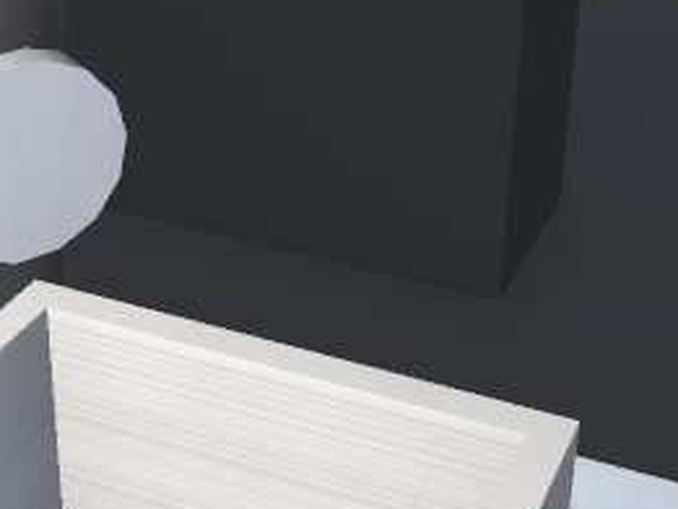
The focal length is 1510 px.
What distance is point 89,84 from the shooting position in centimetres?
63.0

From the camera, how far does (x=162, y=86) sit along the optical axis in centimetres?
230.5

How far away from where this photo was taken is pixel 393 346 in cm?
214.6

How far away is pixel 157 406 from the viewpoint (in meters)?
0.533

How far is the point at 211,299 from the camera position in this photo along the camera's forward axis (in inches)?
88.20

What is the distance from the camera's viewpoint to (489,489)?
491 millimetres

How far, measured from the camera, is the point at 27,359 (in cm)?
52.8

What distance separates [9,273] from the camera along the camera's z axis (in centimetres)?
66.6

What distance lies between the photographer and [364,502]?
51.6 centimetres
